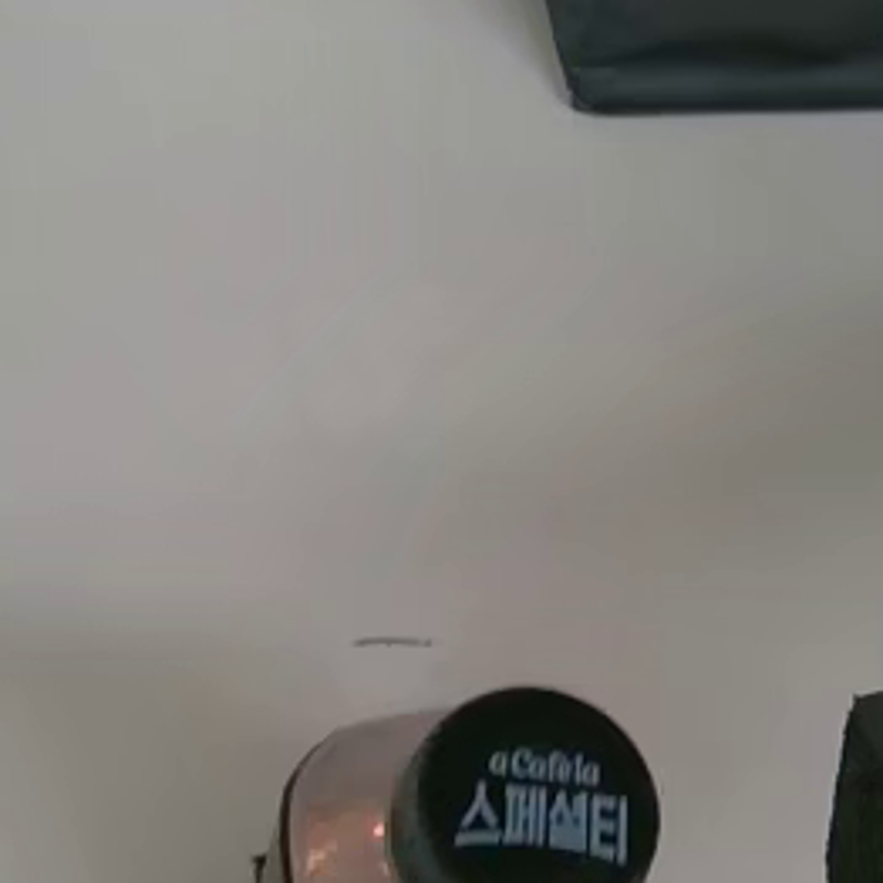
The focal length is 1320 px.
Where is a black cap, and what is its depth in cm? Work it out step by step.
Position in the image: (524, 810)
Edges: (411, 763), (643, 879)
Apparent size = √((643 - 411)² + (879 - 763)²) = 259 px
Real size ≈ 3.9 cm
Depth = focal length · real size / apparent size = 1320 · 3.9 / 259 = 19.9 cm
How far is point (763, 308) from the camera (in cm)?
46.6
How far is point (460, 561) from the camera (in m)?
0.399
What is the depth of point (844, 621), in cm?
41.9
